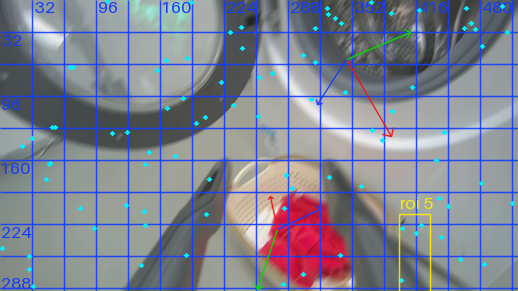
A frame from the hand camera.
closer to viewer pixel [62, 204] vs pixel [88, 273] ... Pixel [88, 273]
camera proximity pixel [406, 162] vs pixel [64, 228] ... Pixel [406, 162]
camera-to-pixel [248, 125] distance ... 97.0 cm
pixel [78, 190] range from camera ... 79.3 cm
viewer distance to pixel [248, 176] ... 71.6 cm
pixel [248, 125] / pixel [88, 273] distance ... 67.7 cm
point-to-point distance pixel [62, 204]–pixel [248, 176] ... 61.0 cm
